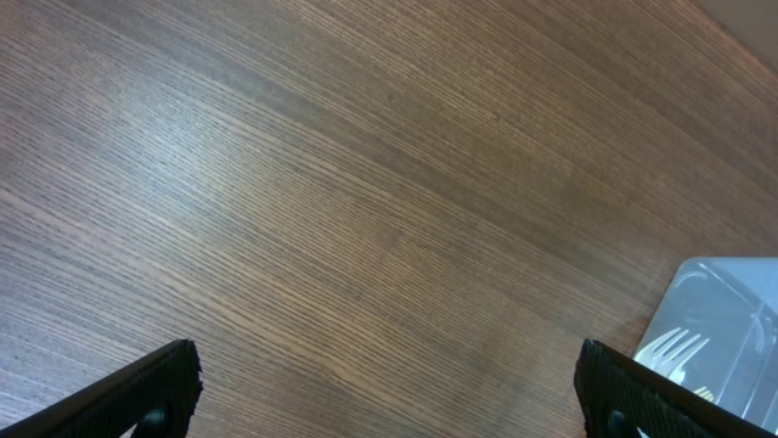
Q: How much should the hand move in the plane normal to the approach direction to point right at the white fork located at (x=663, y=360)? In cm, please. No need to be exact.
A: right: 20cm, then down: 15cm
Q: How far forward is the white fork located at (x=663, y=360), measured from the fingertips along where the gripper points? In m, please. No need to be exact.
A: 0.15m
